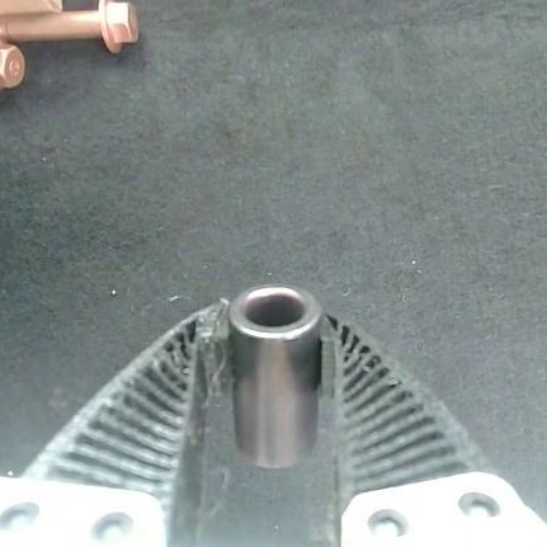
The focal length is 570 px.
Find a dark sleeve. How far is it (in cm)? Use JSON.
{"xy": [276, 382], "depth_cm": 12.0}
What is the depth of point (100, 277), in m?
0.220
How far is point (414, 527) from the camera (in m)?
0.075
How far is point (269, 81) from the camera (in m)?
0.234
